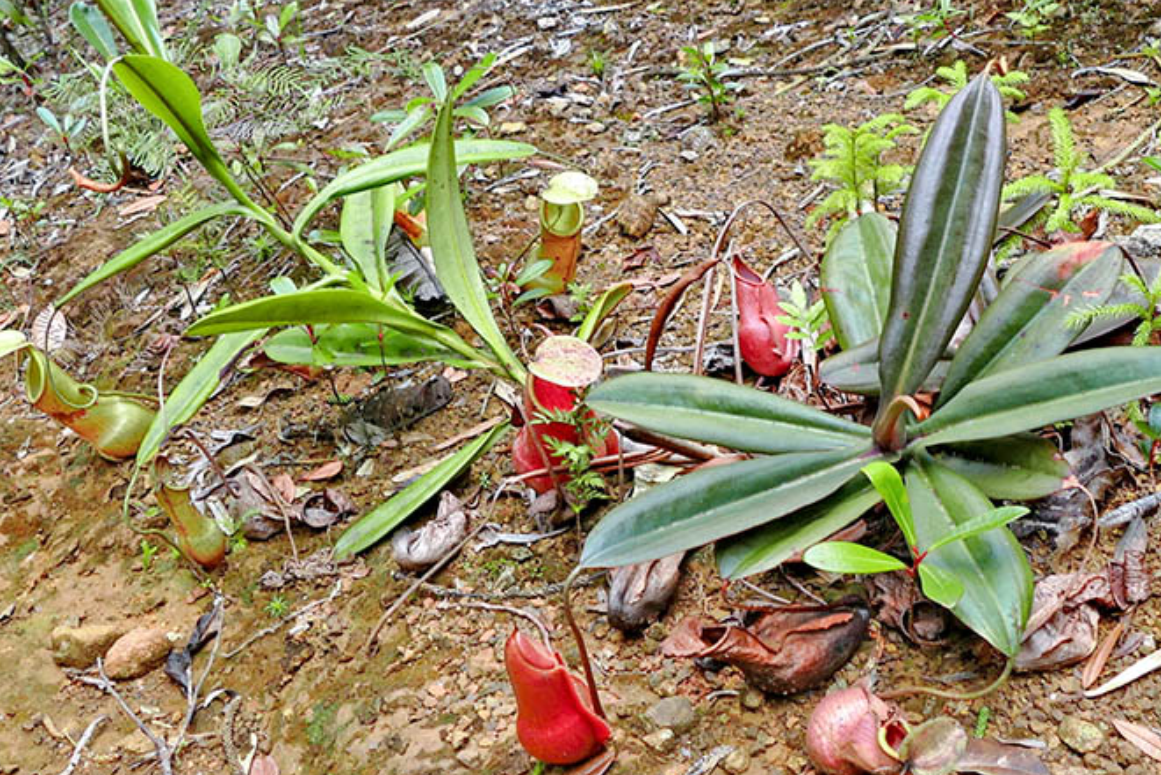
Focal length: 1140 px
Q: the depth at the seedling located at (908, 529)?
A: 50.2 centimeters
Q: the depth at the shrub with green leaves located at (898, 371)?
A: 56.8 centimeters
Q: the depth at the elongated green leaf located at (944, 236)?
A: 56.5 centimeters
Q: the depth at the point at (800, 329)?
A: 64.2 centimeters
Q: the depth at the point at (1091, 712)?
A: 50.9 centimeters
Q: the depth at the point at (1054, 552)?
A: 56.8 centimeters
